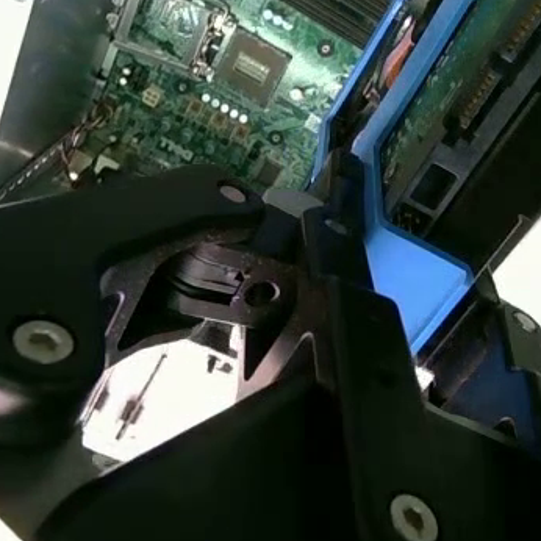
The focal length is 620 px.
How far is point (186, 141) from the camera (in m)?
0.45
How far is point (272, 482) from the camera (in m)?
0.07
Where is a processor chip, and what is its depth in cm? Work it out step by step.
Pixel: (252, 64)
Opposite edges: (226, 53), (278, 81)
Apparent size = sqrt((278 - 226)**2 + (81 - 53)**2) = 59 px
Actual size ~ 4.0 cm
Depth = focal length * actual size / apparent size = 620 * 4.0 / 59 = 42.0 cm
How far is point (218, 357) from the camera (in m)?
0.37
